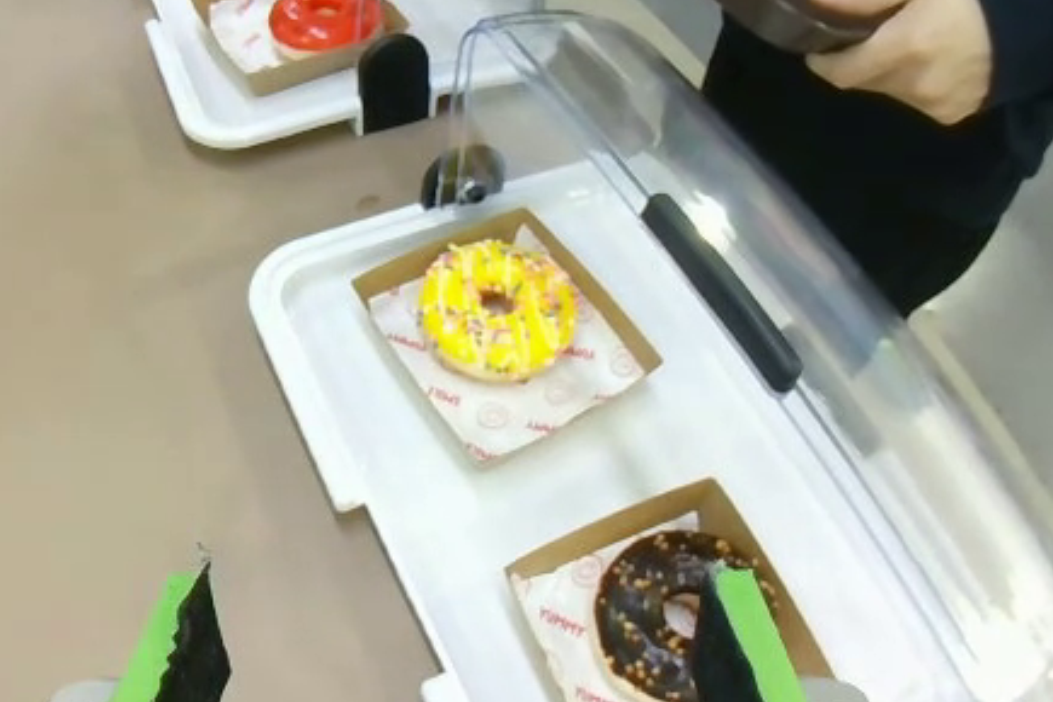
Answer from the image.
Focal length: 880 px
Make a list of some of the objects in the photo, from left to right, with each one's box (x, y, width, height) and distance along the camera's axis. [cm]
- cardboard box: [353, 208, 308, 254], 51.1 cm
- yellow donut: [419, 240, 157, 142], 50.7 cm

